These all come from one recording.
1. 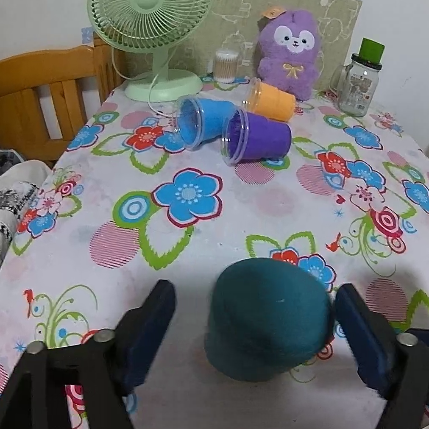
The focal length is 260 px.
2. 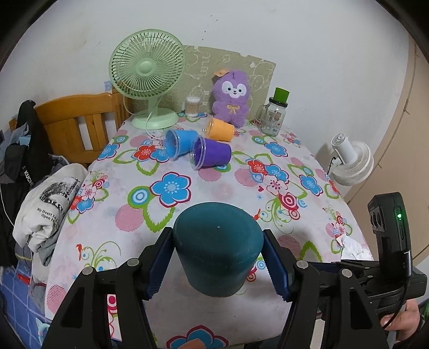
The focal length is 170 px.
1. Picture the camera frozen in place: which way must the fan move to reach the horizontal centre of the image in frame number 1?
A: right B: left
A
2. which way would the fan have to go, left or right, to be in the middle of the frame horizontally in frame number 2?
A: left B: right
B
